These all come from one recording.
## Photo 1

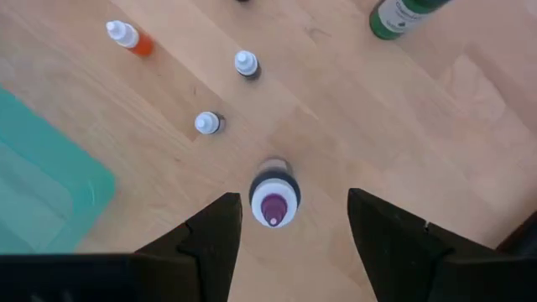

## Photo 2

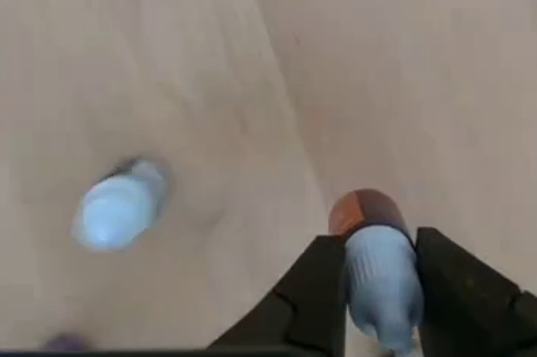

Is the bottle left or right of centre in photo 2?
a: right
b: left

a

